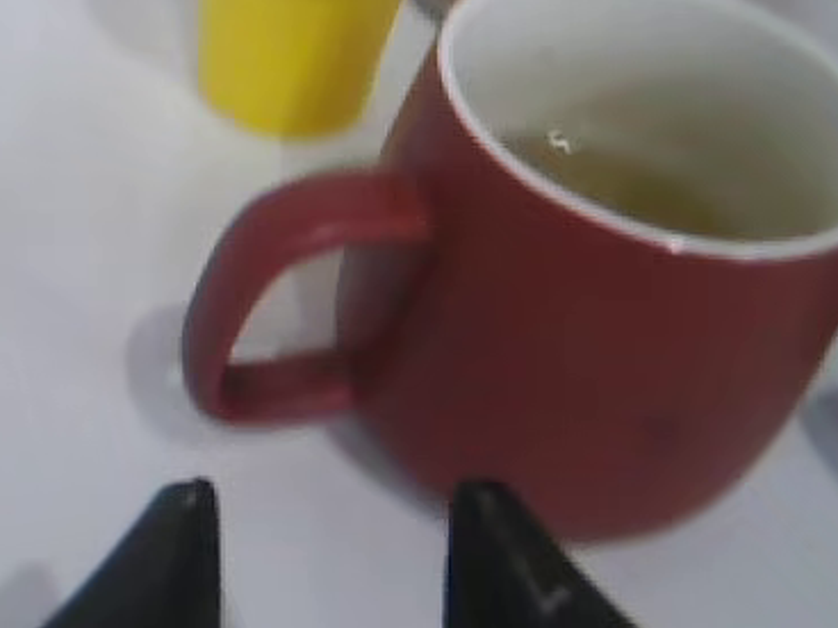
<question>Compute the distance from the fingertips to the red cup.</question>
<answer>6.5cm</answer>
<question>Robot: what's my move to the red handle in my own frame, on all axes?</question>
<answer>Left by 0.1cm, then up by 1.9cm, then forward by 7.2cm</answer>
